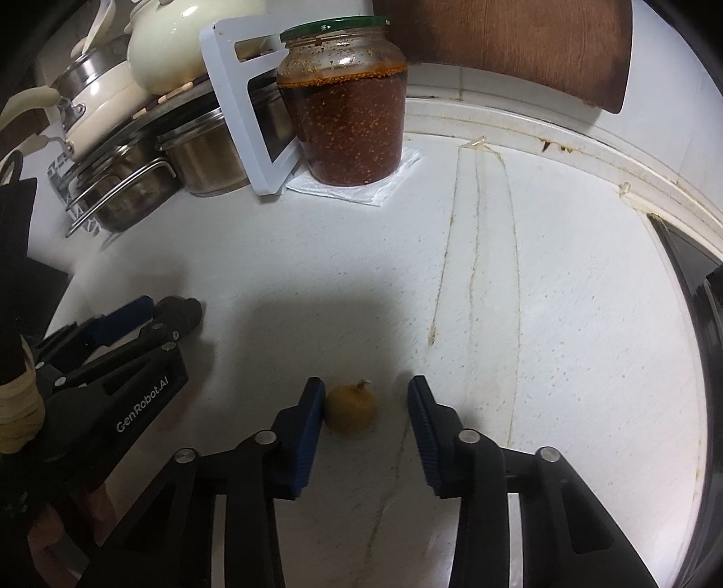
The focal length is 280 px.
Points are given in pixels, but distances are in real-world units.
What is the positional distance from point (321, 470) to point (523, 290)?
151 millimetres

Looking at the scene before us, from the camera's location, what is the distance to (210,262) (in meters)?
0.20

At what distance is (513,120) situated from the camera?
0.743 feet

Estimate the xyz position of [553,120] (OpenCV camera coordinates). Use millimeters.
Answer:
(219, -222, 211)

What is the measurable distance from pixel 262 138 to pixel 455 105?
8.50 inches

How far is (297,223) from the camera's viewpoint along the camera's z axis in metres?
0.20

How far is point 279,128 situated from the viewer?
0.634 ft

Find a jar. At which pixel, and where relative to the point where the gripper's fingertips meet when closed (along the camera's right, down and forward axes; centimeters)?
(348, 104), offset (-1.3, -17.8, 2.4)

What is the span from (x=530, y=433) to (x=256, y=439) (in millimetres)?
120

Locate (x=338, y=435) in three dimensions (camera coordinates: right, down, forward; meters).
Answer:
(-0.012, 0.058, 0.121)

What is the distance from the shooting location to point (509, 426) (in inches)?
4.43

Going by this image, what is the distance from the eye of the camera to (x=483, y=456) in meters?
0.07

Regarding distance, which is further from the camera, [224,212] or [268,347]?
[224,212]

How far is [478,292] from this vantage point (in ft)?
0.51

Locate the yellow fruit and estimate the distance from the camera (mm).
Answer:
(350, 407), 110 mm

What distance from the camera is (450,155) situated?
0.803 feet

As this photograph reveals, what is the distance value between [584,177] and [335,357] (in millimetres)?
337

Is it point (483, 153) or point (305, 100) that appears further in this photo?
point (483, 153)
